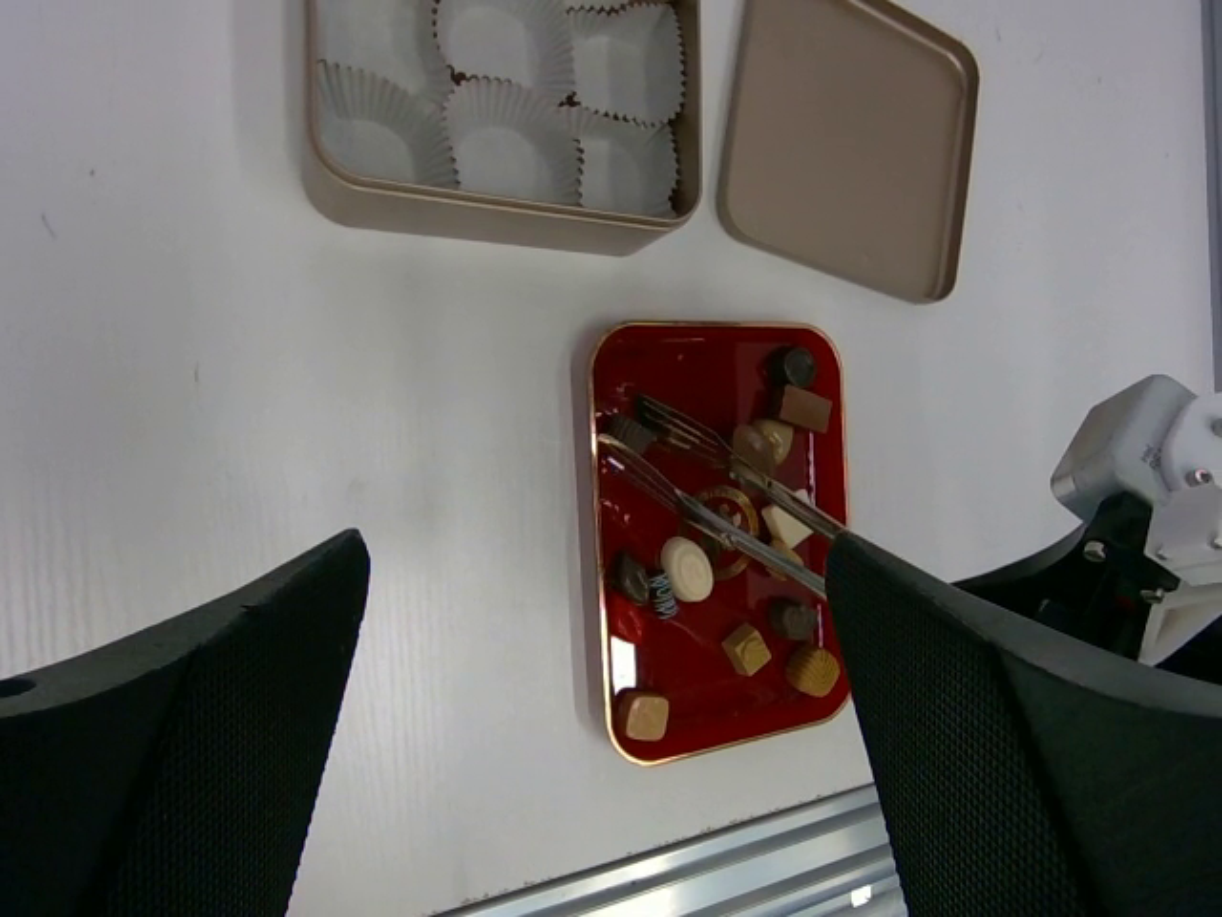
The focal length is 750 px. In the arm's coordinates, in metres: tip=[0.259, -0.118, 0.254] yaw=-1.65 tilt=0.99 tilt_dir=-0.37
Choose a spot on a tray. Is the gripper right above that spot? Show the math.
Tray: at (608, 575)
Going straight down, the gripper lands at: (405, 524)
Offset right in the picture: about 0.108 m
Offset up in the picture: about -0.029 m
Picture right, in the arm's axes = (cos(yaw), sin(yaw)) = (cos(-1.65), sin(-1.65)) = (-0.079, -0.997)
Picture up, in the arm's axes = (-sin(yaw), cos(yaw)) = (0.997, -0.079)
Move = offset right * picture right + offset up * picture up = 0.108 * (-0.079, -0.997) + (-0.029) * (0.997, -0.079) = (-0.037, -0.105) m
Target = tip + move = (0.259, -0.118) + (-0.037, -0.105) = (0.222, -0.223) m
Distance to move = sqrt((-0.037)^2 + (-0.105)^2) = 0.111 m
Lined up (within 0.02 m)? 0.111 >= 0.02, so no
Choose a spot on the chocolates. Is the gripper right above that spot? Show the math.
Chocolates: at (688, 566)
Going straight down, the gripper lands at: (405, 524)
Offset right in the picture: about 0.151 m
Offset up in the picture: about -0.025 m
Picture right, in the arm's axes = (cos(yaw), sin(yaw)) = (cos(-1.65), sin(-1.65)) = (-0.079, -0.997)
Picture up, in the arm's axes = (-sin(yaw), cos(yaw)) = (0.997, -0.079)
Move = offset right * picture right + offset up * picture up = 0.151 * (-0.079, -0.997) + (-0.025) * (0.997, -0.079) = (-0.037, -0.149) m
Target = tip + move = (0.259, -0.118) + (-0.037, -0.149) = (0.222, -0.267) m
Distance to move = sqrt((-0.037)^2 + (-0.149)^2) = 0.154 m
Lined up (within 0.02 m)? 0.154 >= 0.02, so no
